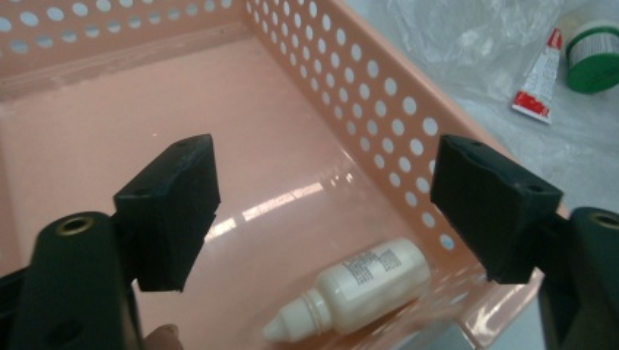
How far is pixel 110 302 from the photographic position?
51 millimetres

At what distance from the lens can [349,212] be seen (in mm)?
198

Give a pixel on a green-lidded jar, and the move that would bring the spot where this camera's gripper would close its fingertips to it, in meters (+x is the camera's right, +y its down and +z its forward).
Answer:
(593, 56), offset (0.233, -0.095, 0.156)

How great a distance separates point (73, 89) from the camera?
0.227 meters

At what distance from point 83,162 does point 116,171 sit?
0.85 inches

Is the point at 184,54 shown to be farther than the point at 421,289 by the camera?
Yes

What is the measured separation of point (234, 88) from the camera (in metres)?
0.243

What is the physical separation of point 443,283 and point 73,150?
231mm

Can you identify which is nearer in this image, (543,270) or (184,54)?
(543,270)

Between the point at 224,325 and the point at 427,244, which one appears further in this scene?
the point at 427,244

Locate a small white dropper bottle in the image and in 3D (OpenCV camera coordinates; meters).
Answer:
(358, 288), at (0.022, 0.051, 0.144)

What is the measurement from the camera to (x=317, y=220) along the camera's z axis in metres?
0.193

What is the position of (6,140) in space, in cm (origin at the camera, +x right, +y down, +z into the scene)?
(-19.3, -2.2, 20.0)

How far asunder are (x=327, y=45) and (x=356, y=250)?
124 millimetres

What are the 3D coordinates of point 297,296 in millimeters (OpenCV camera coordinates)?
(-7, 65, 169)

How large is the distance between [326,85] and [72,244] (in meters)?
0.176

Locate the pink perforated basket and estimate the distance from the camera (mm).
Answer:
(365, 88), 179 mm

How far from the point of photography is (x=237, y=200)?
0.637 ft

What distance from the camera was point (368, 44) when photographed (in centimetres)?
16.4

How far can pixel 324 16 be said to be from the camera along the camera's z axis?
186mm
